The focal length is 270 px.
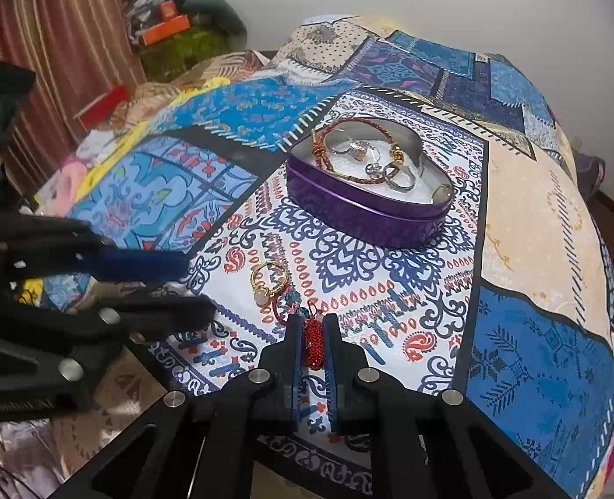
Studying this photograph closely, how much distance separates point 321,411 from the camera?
3.62 inches

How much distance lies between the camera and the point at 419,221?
135mm

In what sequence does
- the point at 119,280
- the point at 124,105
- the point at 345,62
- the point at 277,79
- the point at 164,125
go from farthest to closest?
the point at 124,105, the point at 345,62, the point at 277,79, the point at 164,125, the point at 119,280

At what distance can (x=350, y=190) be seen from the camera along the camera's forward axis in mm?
136

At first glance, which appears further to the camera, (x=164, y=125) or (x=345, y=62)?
(x=345, y=62)

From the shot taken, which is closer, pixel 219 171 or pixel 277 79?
pixel 219 171

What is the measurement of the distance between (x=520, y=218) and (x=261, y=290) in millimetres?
212

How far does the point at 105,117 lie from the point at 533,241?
129.0 centimetres

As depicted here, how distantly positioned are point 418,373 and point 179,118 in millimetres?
359

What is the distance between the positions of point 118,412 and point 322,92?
0.375 m

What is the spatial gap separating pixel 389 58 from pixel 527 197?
48.9 cm

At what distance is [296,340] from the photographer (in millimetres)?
98

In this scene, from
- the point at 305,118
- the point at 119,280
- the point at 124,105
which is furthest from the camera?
the point at 124,105

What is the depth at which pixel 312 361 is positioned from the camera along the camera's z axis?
0.354 ft

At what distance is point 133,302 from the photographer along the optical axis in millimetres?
86

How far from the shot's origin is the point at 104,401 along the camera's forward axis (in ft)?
0.282

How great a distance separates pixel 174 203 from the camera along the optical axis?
0.186 metres

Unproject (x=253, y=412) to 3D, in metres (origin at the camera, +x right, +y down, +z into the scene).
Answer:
(-0.015, 0.045, 0.065)

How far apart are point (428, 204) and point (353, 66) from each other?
0.517 metres

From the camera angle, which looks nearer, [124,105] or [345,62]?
[345,62]

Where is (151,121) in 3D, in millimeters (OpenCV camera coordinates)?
(-263, -220, 367)

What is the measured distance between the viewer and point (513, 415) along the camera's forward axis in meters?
0.076

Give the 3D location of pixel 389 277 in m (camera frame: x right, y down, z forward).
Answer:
(0.043, 0.014, 0.137)
